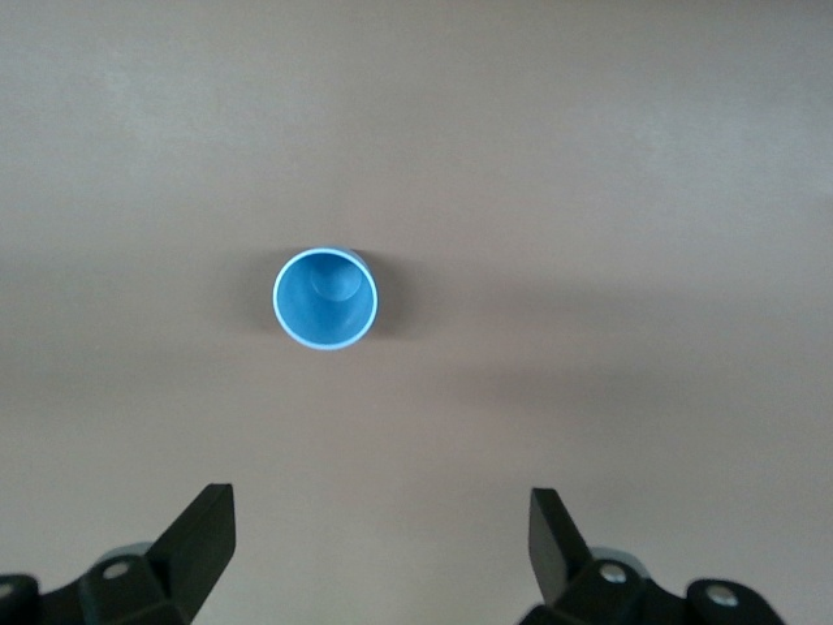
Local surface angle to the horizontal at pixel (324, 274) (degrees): 6
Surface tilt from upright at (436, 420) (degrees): 90
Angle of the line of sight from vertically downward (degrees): 14
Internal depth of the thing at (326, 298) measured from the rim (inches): 3.2
